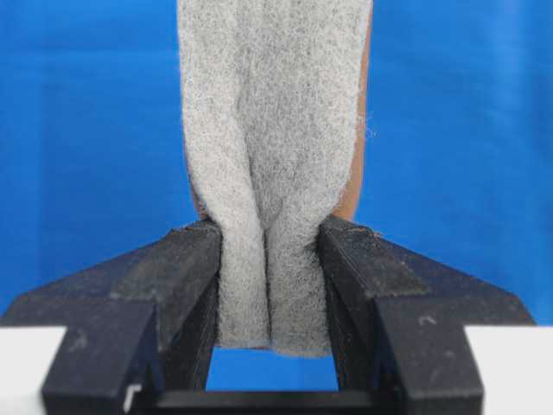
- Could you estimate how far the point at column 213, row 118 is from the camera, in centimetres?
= 12.6
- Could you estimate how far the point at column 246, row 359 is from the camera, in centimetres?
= 24.3
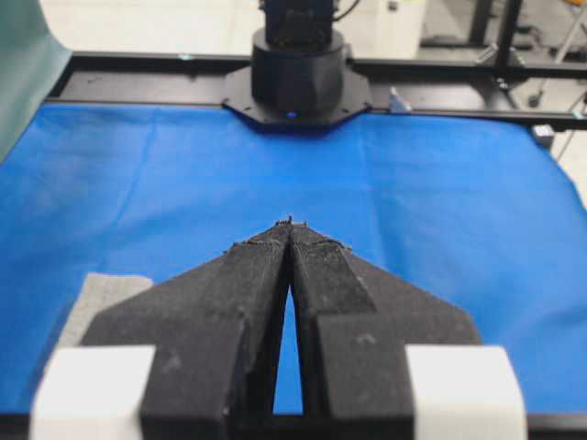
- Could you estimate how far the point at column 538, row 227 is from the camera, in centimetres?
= 56.6
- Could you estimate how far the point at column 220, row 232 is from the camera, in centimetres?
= 55.7
